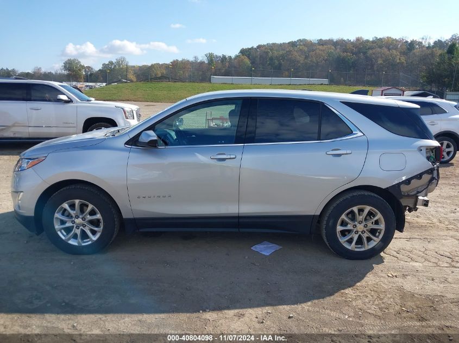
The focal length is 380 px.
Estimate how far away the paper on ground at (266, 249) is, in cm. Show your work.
Endpoints: (251, 248), (281, 247)
Physical size ≈ 37.6 cm
Size in pixels = sqrt((281 - 251)^2 + (248 - 247)^2) = 30 px
Depth = focal length * physical size / size in pixels = 380 * 37.6 / 30 = 476.3 cm
